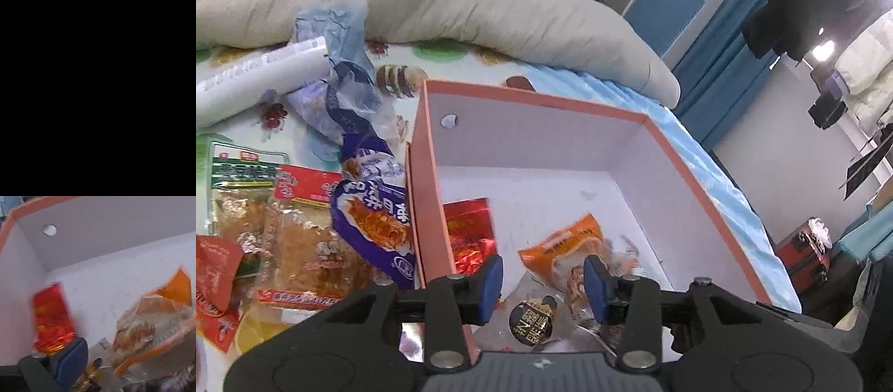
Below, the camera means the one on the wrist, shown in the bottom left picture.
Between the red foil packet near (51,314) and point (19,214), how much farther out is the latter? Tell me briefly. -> Close to 0.052 m.
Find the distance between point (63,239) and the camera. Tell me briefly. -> 0.384 m.
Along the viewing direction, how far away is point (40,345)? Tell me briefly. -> 0.294 m.
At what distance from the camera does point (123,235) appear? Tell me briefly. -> Roughly 0.376 m from the viewpoint.
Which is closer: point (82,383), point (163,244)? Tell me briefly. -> Pretty sure it's point (82,383).
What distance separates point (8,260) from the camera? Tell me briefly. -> About 0.326 m from the camera.
